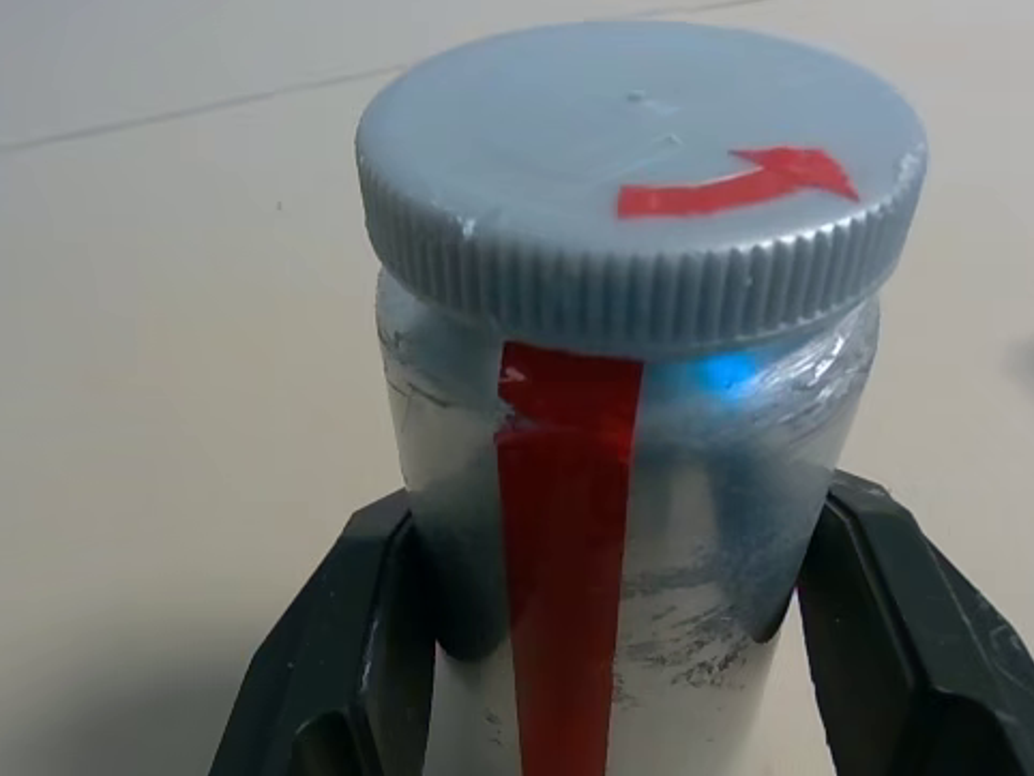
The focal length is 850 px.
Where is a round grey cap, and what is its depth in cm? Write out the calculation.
Pixel: (642, 187)
Edge pixels: (363, 189), (919, 189)
Size in pixels = 919 - 363 = 556 px
True size: about 4.5 cm
Distance from the camera = focal length * true size / size in pixels = 850 * 4.5 / 556 = 6.9 cm
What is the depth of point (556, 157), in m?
0.07
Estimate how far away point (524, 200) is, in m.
0.07
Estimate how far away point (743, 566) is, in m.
0.09
